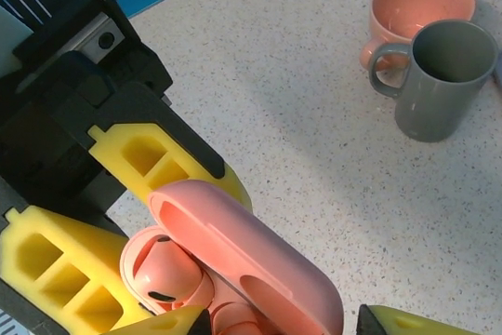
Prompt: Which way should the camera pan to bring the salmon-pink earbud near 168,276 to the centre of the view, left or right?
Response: left

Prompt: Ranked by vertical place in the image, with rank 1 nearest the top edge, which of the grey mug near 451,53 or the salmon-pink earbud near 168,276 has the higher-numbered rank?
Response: the salmon-pink earbud

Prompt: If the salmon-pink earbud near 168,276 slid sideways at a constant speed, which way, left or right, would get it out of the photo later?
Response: right

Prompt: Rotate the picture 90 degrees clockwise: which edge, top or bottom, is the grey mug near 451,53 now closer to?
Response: bottom

